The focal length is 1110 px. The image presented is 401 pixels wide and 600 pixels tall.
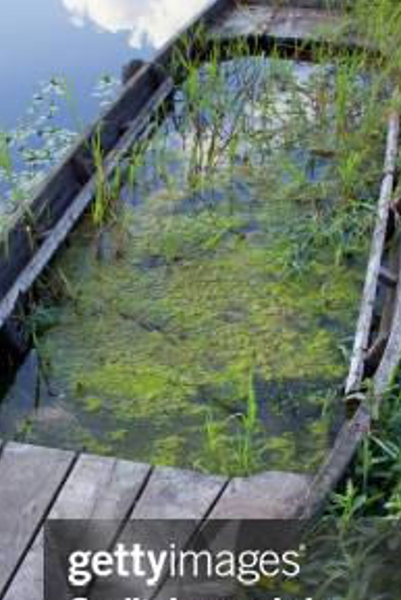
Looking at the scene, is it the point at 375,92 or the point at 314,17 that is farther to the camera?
the point at 314,17

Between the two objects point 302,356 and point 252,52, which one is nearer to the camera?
point 302,356

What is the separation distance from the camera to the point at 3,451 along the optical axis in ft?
9.16

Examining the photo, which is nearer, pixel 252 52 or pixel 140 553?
pixel 140 553

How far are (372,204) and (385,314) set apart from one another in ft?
2.79

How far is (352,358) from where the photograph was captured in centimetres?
336

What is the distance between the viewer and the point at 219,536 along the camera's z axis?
2.55 m

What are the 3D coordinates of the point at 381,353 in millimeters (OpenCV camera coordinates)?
(537, 163, 3346)

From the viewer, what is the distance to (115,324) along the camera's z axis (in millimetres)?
3820

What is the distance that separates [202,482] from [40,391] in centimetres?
100

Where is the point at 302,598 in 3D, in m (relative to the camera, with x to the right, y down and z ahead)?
(0.22, 0.66, 2.43)

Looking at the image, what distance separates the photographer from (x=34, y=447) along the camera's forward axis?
9.17 ft

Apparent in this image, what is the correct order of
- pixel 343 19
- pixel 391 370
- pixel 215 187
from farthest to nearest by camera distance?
pixel 343 19 > pixel 215 187 > pixel 391 370

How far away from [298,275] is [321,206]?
54 cm

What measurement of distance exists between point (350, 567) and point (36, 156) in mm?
3186

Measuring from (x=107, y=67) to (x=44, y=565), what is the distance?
4.27m

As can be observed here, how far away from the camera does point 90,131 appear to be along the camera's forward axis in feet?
14.6

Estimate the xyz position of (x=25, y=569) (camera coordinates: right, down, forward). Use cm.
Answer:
(-40, 62, 251)

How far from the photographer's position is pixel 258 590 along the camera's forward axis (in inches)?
95.1

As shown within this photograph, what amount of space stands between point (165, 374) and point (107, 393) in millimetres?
204

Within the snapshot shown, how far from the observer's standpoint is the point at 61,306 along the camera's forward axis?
3.89 m

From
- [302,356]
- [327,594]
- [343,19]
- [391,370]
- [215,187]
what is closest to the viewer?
[327,594]

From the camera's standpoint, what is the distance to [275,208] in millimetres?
4554
